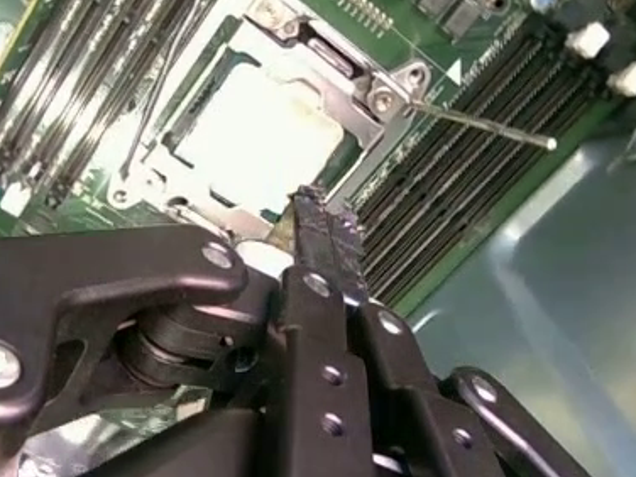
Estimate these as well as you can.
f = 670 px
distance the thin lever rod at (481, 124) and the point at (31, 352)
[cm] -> 18.9 centimetres
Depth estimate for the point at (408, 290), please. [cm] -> 26.3 centimetres
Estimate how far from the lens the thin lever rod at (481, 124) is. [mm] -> 231 millimetres
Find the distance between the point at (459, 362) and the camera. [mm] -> 233 millimetres
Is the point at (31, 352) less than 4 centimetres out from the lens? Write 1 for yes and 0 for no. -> 0
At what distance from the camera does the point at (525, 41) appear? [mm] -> 221 millimetres
